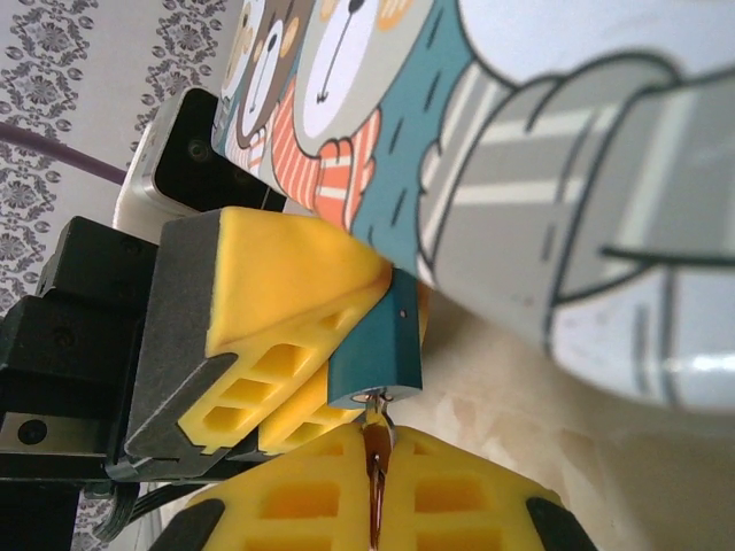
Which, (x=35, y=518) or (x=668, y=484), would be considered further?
(x=35, y=518)

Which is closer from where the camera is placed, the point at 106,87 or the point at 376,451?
the point at 376,451

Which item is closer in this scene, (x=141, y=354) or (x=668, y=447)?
(x=668, y=447)

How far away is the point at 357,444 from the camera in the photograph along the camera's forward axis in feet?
0.265

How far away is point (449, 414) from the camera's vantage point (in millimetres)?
135

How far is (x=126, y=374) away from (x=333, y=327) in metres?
0.069

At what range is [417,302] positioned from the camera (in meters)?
0.094

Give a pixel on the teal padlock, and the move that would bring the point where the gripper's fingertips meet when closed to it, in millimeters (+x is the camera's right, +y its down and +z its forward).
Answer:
[379,338], offset (2, -24, -6)

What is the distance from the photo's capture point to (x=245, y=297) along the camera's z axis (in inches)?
3.43

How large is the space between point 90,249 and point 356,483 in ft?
0.339

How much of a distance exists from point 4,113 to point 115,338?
1.739 ft

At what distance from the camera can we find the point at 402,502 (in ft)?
0.207

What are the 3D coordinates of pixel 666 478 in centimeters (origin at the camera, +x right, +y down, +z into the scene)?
(5.5, 3.7, 8.3)

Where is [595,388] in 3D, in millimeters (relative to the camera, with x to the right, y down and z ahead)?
(50, 24, 98)

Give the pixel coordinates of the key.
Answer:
(376, 483)

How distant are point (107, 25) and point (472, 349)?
1.993 ft

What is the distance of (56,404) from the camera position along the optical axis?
0.378 ft

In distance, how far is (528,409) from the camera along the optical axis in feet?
0.366

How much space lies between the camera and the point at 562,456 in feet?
0.333
